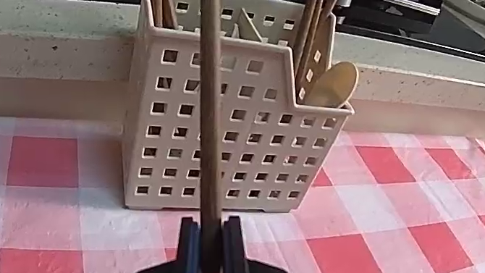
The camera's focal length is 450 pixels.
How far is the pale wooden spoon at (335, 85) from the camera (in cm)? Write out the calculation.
Real span ≈ 3.9 cm
Endpoints: (319, 107), (353, 63)
Apparent span = √((353 − 319)² + (107 − 63)²) = 56 px
Distance = focal length × real span ÷ apparent span = 450 × 3.9 ÷ 56 = 31.3 cm
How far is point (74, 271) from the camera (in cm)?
26.6
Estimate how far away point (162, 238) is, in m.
0.307
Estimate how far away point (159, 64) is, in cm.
24.8
